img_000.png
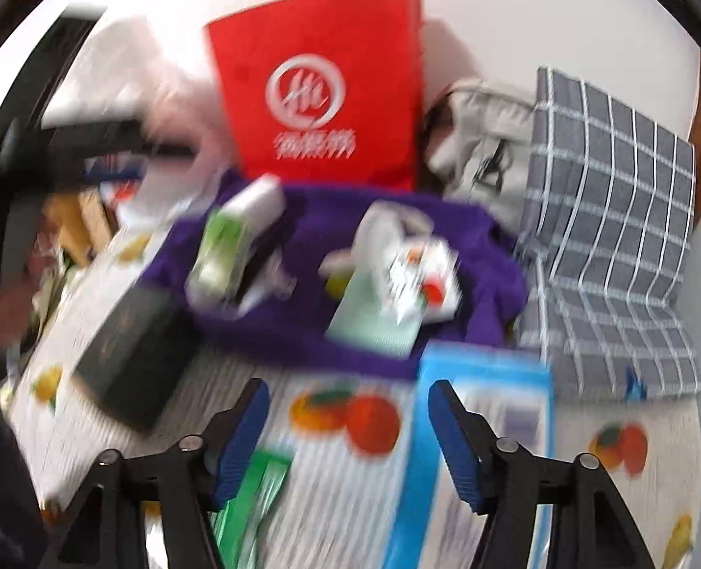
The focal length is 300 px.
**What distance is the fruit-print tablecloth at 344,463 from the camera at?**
0.184 m

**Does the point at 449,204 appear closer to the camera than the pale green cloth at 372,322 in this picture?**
No

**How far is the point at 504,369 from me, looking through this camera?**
0.159 m

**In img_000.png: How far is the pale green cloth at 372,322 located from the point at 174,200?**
0.327 m

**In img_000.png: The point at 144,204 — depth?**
0.344 m

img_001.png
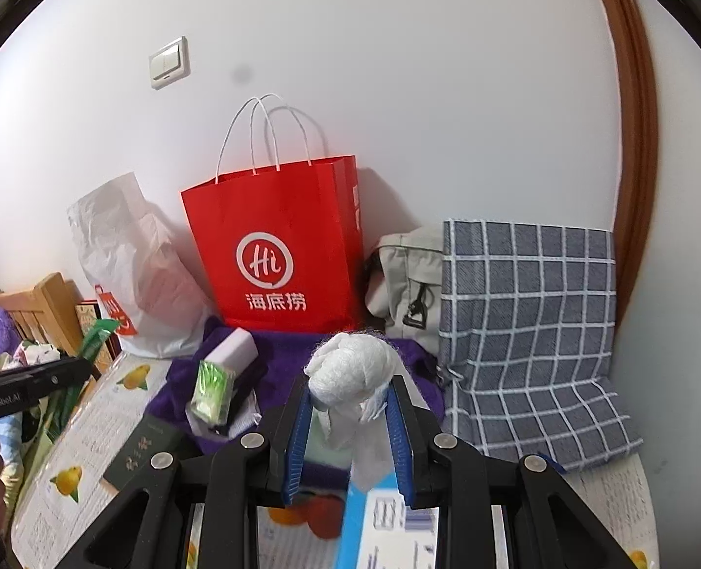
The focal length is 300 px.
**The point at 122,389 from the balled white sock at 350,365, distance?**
0.518 m

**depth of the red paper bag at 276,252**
0.388 m

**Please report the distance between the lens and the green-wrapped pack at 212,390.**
0.335 m

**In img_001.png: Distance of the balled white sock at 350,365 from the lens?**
0.114 m

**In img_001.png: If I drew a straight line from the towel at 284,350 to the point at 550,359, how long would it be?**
0.380 m

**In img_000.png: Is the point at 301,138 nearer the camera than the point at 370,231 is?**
No

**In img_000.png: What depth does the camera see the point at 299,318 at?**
0.261 m

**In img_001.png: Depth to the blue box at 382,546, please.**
0.165 m

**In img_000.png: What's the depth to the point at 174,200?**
0.358 m

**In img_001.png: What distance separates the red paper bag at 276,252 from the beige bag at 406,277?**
0.175 m

